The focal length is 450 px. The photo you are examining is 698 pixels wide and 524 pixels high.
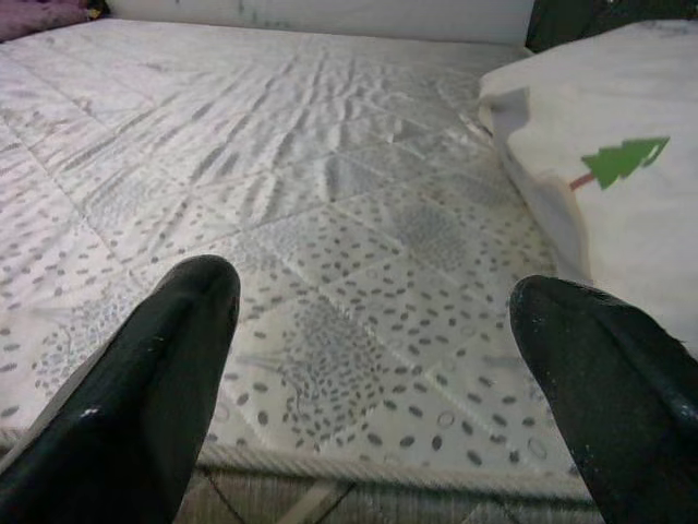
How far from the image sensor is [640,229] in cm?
25.0

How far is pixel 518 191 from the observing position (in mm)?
515

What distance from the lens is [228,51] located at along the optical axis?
1.017 metres

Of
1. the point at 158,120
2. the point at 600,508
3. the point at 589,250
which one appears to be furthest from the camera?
the point at 158,120

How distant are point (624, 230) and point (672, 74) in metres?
0.159

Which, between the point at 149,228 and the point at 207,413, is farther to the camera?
the point at 149,228

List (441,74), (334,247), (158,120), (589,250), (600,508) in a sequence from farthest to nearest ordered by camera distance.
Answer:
(441,74) → (158,120) → (334,247) → (589,250) → (600,508)

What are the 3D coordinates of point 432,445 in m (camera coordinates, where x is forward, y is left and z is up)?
(0.235, -0.042, -0.099)

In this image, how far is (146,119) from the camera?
61.5 cm

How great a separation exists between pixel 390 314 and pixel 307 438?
0.369 ft

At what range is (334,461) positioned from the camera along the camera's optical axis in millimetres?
224

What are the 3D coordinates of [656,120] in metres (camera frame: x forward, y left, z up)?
(0.293, -0.201, 0.092)

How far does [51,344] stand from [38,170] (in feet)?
0.936

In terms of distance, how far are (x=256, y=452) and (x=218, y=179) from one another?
0.324 metres

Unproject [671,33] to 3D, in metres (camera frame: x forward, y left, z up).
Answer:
(0.422, -0.304, 0.216)

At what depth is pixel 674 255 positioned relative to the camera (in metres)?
0.228

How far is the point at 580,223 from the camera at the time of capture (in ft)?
0.951

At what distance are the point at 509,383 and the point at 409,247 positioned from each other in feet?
0.514

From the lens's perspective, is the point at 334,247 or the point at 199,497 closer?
the point at 199,497

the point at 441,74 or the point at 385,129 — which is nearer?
the point at 385,129

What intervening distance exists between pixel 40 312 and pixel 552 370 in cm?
32.7

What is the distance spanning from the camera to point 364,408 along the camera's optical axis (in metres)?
0.251

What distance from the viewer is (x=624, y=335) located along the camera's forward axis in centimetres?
6.9
